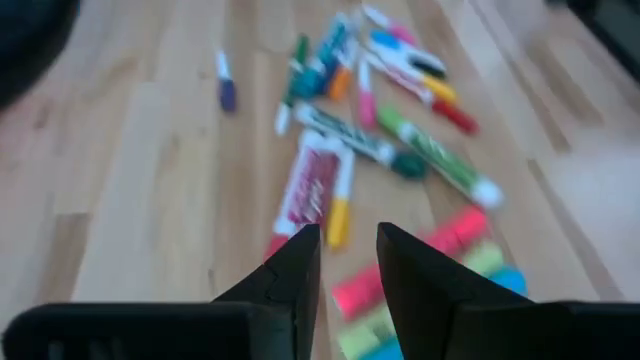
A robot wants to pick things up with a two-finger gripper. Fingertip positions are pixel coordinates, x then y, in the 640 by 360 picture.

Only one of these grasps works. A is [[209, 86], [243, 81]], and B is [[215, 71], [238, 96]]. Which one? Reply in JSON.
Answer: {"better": "A", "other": "slips"}

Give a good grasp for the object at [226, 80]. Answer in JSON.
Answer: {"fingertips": [[209, 85], [243, 78]]}

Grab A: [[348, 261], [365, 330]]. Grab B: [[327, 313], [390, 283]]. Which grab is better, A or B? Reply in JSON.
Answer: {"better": "B", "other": "slips"}

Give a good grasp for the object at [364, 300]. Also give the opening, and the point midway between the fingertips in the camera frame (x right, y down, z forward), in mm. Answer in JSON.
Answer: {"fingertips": [[322, 298], [390, 290]], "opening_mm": 45, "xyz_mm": [23, 74, 215]}

